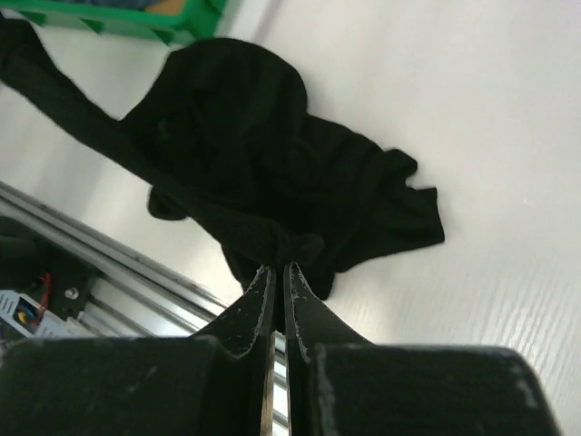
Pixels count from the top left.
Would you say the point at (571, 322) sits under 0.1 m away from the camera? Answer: no
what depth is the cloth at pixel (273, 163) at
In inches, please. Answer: 11.7
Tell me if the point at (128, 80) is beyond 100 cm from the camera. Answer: no
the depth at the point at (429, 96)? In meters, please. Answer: 0.313
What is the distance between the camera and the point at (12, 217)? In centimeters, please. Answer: 48.8
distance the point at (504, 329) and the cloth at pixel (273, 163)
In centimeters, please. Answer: 22.0
